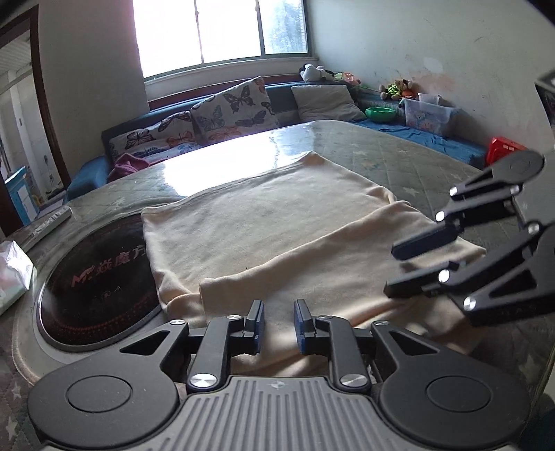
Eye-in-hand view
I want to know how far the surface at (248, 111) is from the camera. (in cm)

approximately 174.1 cm

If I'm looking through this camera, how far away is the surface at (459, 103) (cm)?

approximately 146.9 cm

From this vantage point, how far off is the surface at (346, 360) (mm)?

approximately 72 mm

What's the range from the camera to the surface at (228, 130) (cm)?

approximately 171.1 cm

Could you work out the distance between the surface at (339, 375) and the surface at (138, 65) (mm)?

approximately 2158 mm

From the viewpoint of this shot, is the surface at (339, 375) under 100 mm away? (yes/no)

yes

